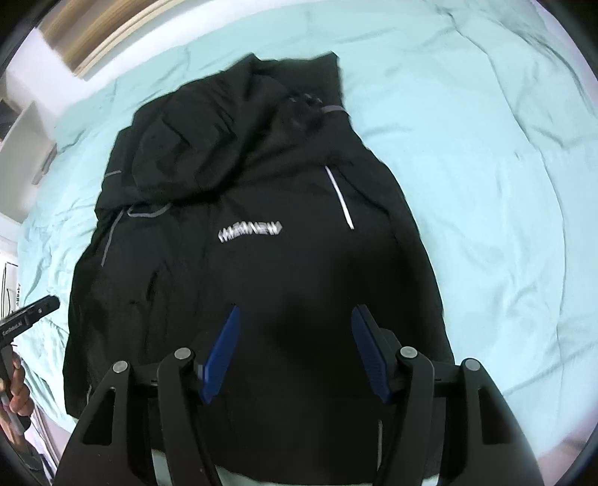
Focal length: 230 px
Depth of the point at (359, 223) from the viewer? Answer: 0.227 metres
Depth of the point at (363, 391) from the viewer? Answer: 0.173 metres
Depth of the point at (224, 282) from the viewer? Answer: 0.239 metres
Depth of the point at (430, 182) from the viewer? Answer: 0.243 metres
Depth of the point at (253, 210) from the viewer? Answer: 0.257 metres
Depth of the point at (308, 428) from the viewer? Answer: 0.166 metres
